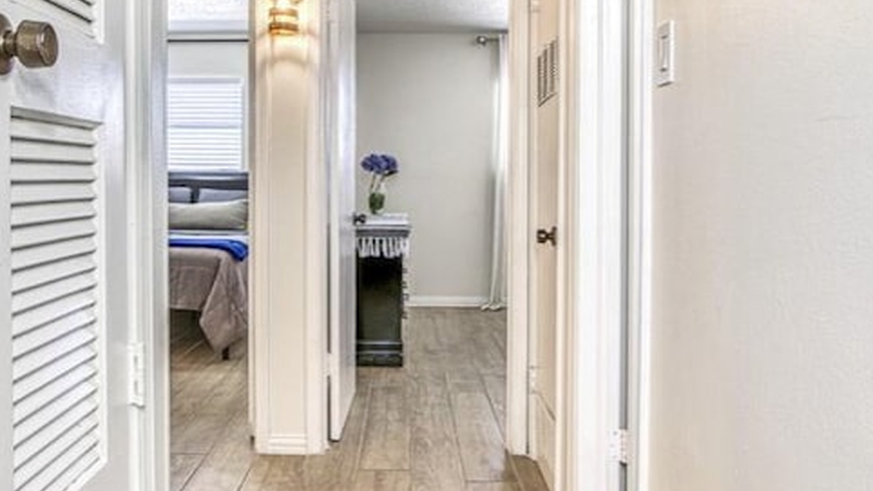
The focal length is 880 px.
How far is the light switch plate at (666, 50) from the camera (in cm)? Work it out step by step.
Edge pixels: (665, 21), (664, 87)
Real size ≈ 12.5 cm
Size in pixels = √((665 - 664)² + (87 - 21)²) = 66 px
Distance from the camera = focal length × real size / size in pixels = 880 × 12.5 / 66 = 166.7 cm
